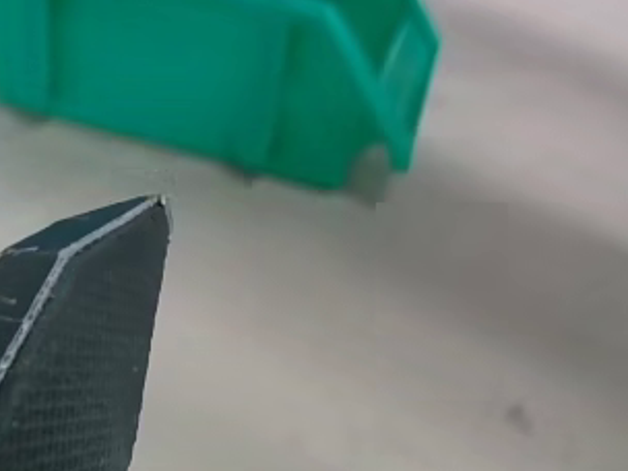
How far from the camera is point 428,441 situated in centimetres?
21.8

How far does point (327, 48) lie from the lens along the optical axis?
26.9 cm

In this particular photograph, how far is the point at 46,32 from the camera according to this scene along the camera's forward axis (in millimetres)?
302

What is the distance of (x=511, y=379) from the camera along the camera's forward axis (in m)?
0.24

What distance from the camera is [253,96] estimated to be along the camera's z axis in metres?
0.29

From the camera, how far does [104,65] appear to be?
0.998 ft

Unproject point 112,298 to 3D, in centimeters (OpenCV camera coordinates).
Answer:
(-2.0, 0.6, 8.4)

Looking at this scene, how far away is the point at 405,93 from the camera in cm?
31.9

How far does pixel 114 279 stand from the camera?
8.4cm

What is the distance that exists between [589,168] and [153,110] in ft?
0.61

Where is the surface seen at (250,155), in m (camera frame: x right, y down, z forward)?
(-0.023, -0.030, 0.310)

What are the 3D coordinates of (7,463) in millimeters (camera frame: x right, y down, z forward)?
(-23, 17, 64)

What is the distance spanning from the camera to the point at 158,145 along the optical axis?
0.32 meters

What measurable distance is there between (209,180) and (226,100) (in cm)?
3.0
